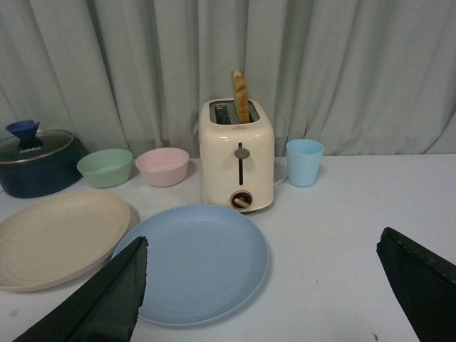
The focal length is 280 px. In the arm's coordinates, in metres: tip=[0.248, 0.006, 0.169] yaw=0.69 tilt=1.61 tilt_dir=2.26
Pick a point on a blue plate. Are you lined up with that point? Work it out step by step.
Blue plate: pixel (196, 260)
Going straight down, the gripper lands: below the image
Gap right in the image: about -0.065 m
Gap up in the image: about 0.239 m
Image right, in the arm's axes = (cos(yaw), sin(yaw)) = (cos(0.69), sin(0.69)) = (0.771, 0.637)
Image up, in the arm's axes = (-sin(yaw), cos(yaw)) = (-0.637, 0.771)
Move = gap right * image right + gap up * image up = -0.065 * (0.771, 0.637) + 0.239 * (-0.637, 0.771) = (-0.202, 0.143) m
Goal = tip + move = (0.248, 0.006) + (-0.202, 0.143) = (0.046, 0.149) m
Length of the move = sqrt((-0.202)^2 + 0.143^2) = 0.247 m
Lined up (within 0.02 m)? 0.247 >= 0.02, so no
